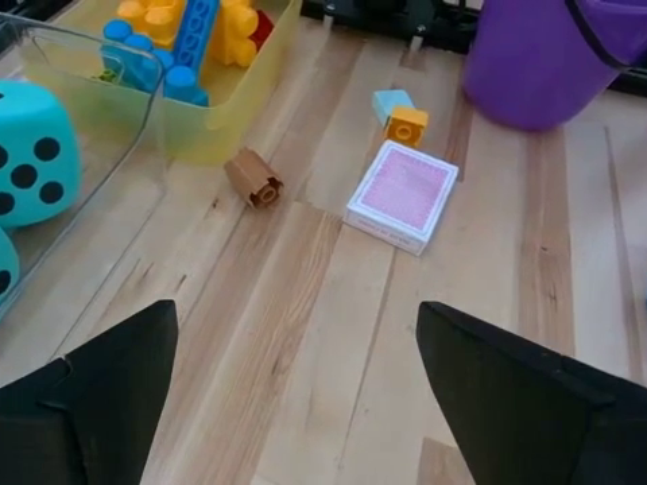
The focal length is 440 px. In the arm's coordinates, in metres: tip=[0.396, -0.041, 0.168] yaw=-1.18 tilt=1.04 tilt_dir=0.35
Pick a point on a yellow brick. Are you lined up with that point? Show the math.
Yellow brick: pixel (409, 120)
Spot straight below the gripper: (265, 478)
Gap right in the picture: about 0.124 m
Gap up in the picture: about 0.272 m
Picture right, in the arm's axes = (cos(yaw), sin(yaw)) = (cos(-1.18), sin(-1.18)) = (0.381, -0.925)
Picture up, in the arm's axes = (-sin(yaw), cos(yaw)) = (0.925, 0.381)
Move = gap right * picture right + gap up * picture up = 0.124 * (0.381, -0.925) + 0.272 * (0.925, 0.381) = (0.299, -0.011) m
New position = tip + move = (0.396, -0.041) + (0.299, -0.011) = (0.695, -0.052) m
Length of the move = sqrt(0.299^2 + (-0.011)^2) = 0.299 m
Lined up (within 0.02 m)? 0.299 >= 0.02, so no
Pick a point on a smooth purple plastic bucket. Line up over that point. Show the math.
Smooth purple plastic bucket: pixel (537, 73)
Spot straight below the gripper: (265, 478)
Gap right in the picture: about 0.229 m
Gap up in the picture: about 0.294 m
Picture right, in the arm's axes = (cos(yaw), sin(yaw)) = (cos(-1.18), sin(-1.18)) = (0.381, -0.925)
Picture up, in the arm's axes = (-sin(yaw), cos(yaw)) = (0.925, 0.381)
Move = gap right * picture right + gap up * picture up = 0.229 * (0.381, -0.925) + 0.294 * (0.925, 0.381) = (0.359, -0.100) m
New position = tip + move = (0.396, -0.041) + (0.359, -0.100) = (0.755, -0.141) m
Length of the move = sqrt(0.359^2 + (-0.100)^2) = 0.373 m
Lined up before moving (within 0.02 m)? 0.373 >= 0.02, so no
